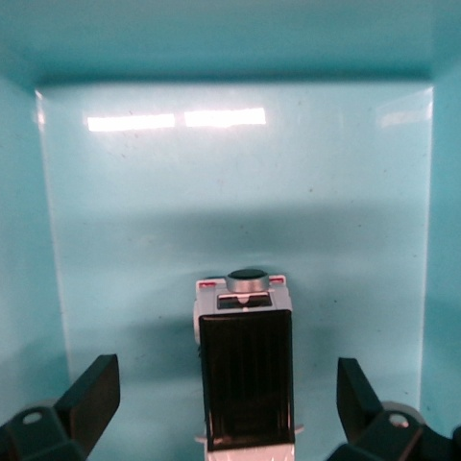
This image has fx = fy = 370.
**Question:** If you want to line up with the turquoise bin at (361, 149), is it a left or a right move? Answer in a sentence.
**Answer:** The turquoise bin at (361, 149) lies to the gripper's right.

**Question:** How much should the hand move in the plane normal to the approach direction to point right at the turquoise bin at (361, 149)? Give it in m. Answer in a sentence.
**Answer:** Aligning the claw with the turquoise bin at (361, 149) in the tool frame takes 0.072m right and 0.101m up.

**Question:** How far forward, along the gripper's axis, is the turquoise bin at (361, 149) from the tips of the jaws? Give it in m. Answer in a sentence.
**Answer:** Counting only the direction the gripper points, the turquoise bin at (361, 149) is ahead of the jaw tips by 0.062m.

